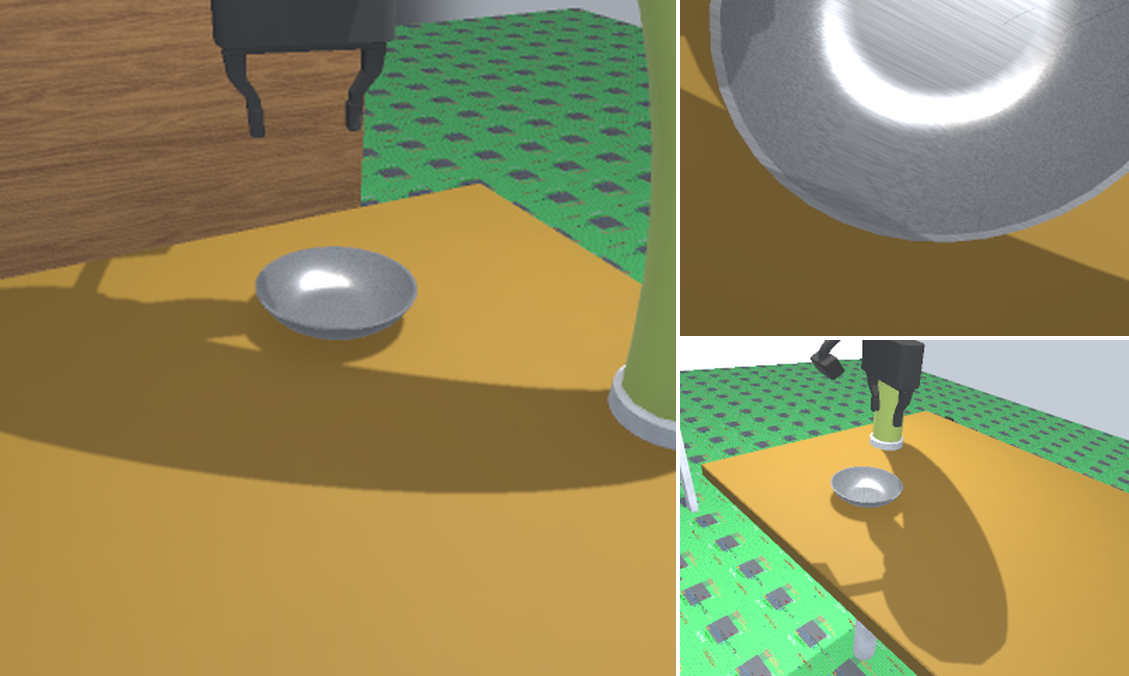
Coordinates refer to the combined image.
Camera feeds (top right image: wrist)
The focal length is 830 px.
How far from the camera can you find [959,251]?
1.055ft

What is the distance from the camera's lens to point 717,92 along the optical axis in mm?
277

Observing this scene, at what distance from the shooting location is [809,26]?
26.1 cm

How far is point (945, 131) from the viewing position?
28.5 cm

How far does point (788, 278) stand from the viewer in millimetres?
323

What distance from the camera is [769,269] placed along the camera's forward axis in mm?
319

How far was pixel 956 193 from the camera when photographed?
0.925 ft

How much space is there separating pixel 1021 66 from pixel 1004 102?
13mm

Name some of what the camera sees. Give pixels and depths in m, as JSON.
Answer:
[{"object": "bowl", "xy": [964, 26], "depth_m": 0.269}]

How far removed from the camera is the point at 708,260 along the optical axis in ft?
1.032

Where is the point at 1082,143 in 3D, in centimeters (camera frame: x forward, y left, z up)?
(27.5, -5.7, 0.7)

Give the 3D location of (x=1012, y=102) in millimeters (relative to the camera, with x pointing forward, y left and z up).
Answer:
(283, -35, 22)
